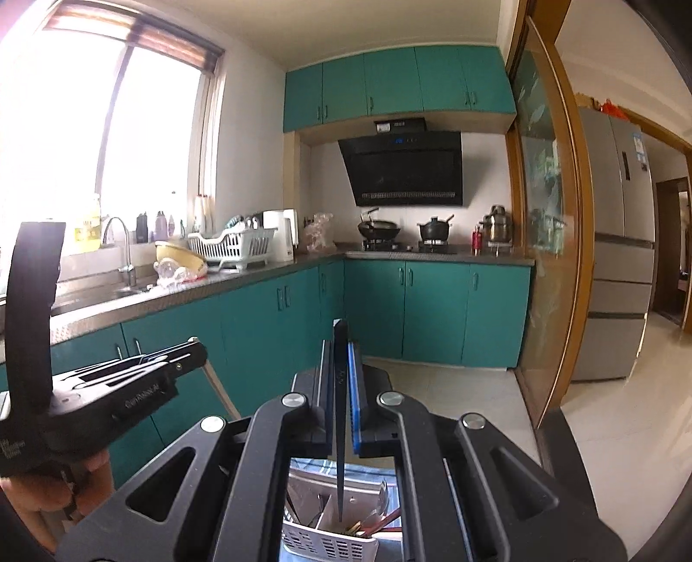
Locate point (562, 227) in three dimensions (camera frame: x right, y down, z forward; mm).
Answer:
(1070, -262, 943)

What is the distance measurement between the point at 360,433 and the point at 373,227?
1854mm

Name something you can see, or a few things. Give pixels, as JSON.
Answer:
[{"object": "black chopstick", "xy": [340, 432]}]

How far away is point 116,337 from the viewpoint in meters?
0.480

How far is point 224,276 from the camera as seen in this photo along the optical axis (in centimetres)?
90.6

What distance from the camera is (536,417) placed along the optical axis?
0.969 metres

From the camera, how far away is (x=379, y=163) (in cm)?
185.3

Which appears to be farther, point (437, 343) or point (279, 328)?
point (437, 343)

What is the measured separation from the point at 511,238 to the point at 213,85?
2.404 metres

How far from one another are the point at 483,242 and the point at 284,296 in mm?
1563

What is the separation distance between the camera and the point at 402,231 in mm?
2097

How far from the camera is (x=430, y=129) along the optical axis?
180.5 cm

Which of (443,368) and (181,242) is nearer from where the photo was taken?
(181,242)

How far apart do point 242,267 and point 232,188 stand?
742 millimetres

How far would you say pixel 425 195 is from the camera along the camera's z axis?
6.336 ft

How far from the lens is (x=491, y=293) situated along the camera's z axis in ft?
4.907

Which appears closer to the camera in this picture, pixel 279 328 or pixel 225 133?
pixel 279 328

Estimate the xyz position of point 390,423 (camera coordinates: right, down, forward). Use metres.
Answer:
(0.015, 0.043, 0.072)
